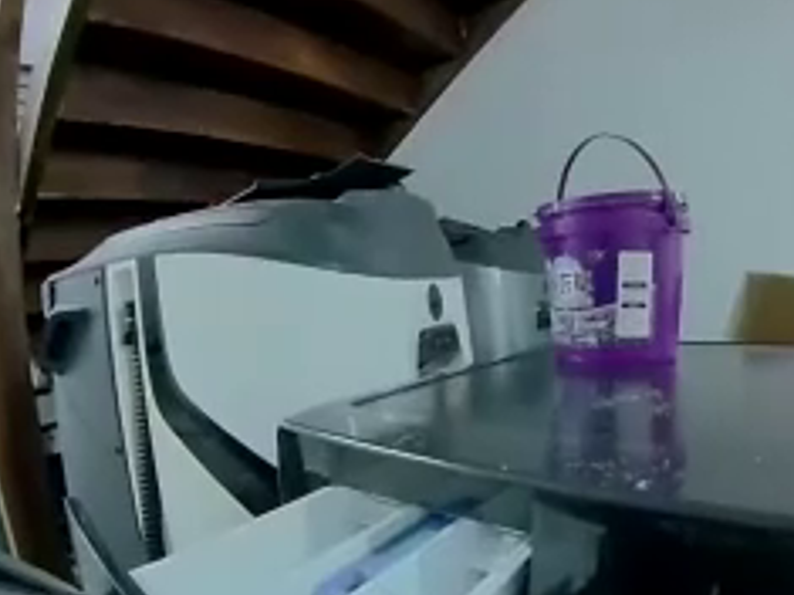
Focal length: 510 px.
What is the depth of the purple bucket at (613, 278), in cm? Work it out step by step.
Actual span ~ 13.9 cm
Edge pixels: (545, 251), (680, 251)
Span in the image = 680 - 545 = 135 px
Depth = focal length * actual span / span in the image = 510 * 13.9 / 135 = 52.5 cm
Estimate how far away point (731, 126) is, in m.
1.296
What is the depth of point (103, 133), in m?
1.207
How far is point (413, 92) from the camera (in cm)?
177.6
